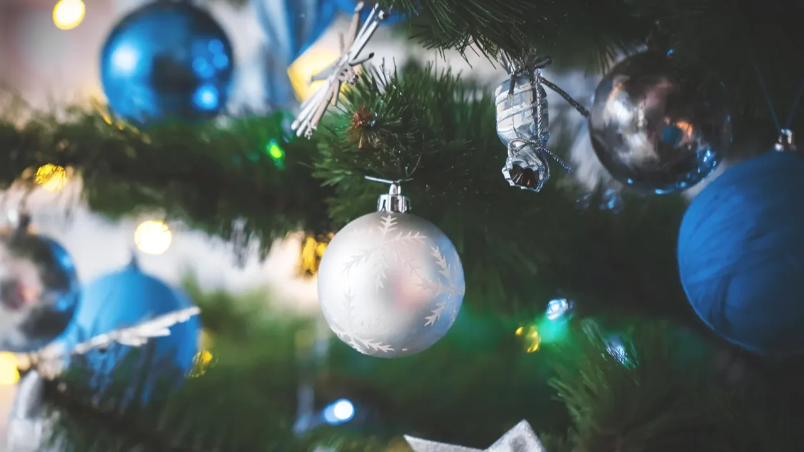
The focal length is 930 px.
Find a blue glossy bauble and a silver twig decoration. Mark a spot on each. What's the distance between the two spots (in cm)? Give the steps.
Blue glossy bauble: pixel (130, 311), depth ≈ 52.0 cm
Silver twig decoration: pixel (106, 340), depth ≈ 37.9 cm
Gap in the image plane ≈ 3.1 cm
Depth gap = 52.0 - 37.9 = 14.1 cm
Total distance = sqrt(gap in the image plane^2 + depth gap^2) = sqrt(3.1^2 + 14.1^2) = 14.4 cm
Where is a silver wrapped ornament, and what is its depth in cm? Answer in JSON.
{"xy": [391, 280], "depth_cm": 34.6}
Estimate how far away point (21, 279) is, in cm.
44.9
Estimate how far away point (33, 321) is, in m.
0.449
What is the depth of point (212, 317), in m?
0.684
